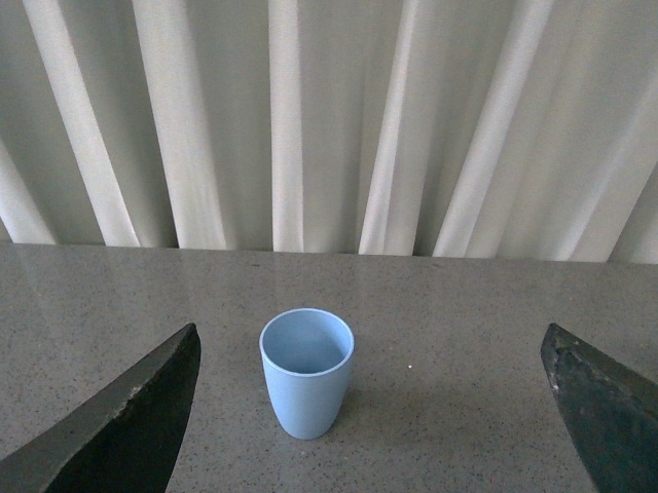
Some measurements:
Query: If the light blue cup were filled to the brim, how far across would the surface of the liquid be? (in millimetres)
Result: 75 mm
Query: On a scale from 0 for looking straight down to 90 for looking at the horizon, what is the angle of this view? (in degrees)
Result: 59°
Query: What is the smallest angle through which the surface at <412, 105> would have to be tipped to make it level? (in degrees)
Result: 84°
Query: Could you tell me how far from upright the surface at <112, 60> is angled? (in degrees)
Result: 1°
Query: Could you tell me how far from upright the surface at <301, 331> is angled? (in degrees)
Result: 6°
